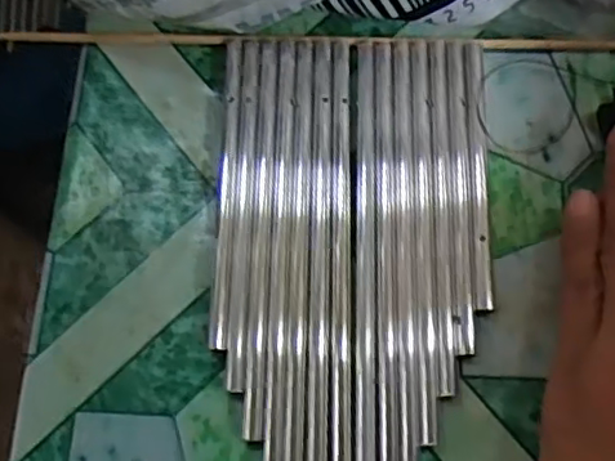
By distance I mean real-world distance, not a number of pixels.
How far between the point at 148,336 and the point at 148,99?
89 millimetres

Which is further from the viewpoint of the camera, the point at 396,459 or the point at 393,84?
the point at 393,84

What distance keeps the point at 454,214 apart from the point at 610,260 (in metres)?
0.053

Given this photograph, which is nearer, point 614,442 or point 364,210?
point 614,442

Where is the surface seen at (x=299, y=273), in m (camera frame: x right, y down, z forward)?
(-0.003, 0.014, 0.257)

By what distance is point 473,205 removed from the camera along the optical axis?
0.259 meters

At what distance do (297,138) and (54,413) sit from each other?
12.2 centimetres

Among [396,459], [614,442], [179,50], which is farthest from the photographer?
[179,50]

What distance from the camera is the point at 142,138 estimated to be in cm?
28.2

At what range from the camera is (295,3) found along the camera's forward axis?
10.55 inches

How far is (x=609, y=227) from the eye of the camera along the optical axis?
0.239 metres

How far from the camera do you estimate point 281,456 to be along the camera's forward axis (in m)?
0.239

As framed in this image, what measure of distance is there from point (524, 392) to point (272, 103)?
0.132 m

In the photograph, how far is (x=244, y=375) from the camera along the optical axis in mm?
247

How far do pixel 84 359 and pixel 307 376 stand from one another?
74mm

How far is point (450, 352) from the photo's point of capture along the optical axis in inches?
9.68

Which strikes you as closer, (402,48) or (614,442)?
(614,442)

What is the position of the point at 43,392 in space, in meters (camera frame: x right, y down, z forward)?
(-0.086, 0.053, 0.254)

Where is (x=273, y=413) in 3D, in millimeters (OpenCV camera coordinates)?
(-11, 58, 243)

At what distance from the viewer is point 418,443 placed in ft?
0.780

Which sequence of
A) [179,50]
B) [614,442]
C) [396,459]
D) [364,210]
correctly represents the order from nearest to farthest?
[614,442] → [396,459] → [364,210] → [179,50]

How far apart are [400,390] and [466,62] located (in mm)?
120

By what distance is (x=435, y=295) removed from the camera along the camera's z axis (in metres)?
0.251
